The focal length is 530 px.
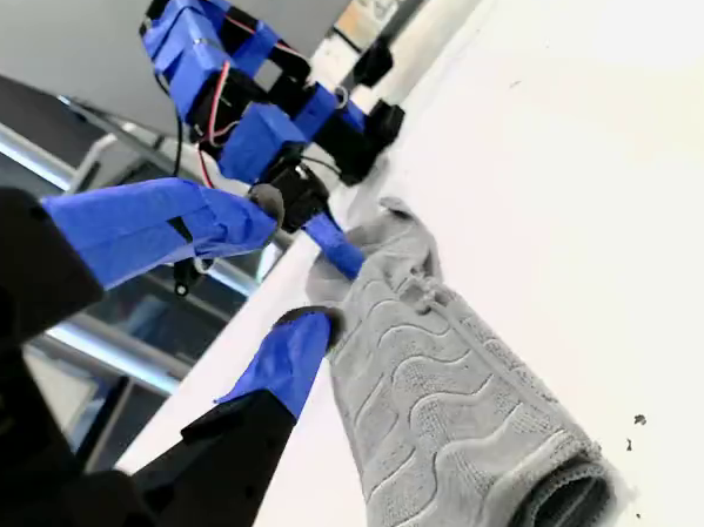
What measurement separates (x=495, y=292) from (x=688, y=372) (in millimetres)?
108

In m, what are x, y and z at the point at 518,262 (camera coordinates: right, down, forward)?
(0.083, -0.001, 0.262)

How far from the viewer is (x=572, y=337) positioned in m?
0.208

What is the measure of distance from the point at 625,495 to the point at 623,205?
122 mm

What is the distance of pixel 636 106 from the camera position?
256mm

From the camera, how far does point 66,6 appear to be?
52.9 centimetres

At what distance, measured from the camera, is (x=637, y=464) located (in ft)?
0.525

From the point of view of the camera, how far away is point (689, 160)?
212 millimetres

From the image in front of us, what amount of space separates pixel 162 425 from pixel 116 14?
42.9 centimetres

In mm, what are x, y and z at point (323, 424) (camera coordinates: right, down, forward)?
(-18, 101, 334)

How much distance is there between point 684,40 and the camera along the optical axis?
25.6cm

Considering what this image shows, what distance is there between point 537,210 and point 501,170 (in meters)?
0.061

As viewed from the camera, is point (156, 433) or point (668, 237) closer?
point (668, 237)

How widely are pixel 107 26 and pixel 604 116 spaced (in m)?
0.492

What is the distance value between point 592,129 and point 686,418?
167 millimetres

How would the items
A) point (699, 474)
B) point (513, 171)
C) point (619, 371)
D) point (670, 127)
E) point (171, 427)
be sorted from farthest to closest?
point (171, 427), point (513, 171), point (670, 127), point (619, 371), point (699, 474)

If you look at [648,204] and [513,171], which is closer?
[648,204]

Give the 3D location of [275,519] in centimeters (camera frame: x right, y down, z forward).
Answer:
(-4.4, 14.9, 31.3)

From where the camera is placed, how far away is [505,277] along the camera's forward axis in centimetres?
26.4

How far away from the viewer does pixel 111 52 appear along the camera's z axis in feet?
1.824

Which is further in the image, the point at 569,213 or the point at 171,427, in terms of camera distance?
the point at 171,427

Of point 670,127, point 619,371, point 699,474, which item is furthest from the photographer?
point 670,127

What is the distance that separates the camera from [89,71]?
0.563 m
